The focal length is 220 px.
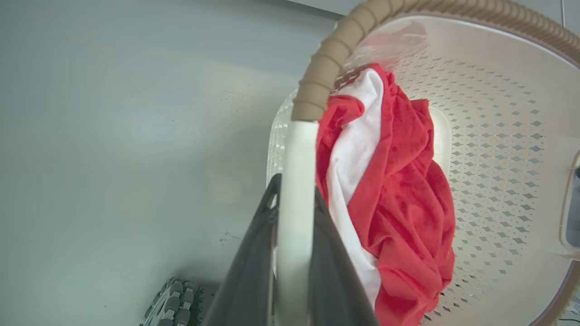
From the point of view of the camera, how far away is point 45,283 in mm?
312

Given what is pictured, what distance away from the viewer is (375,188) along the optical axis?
5.96 inches
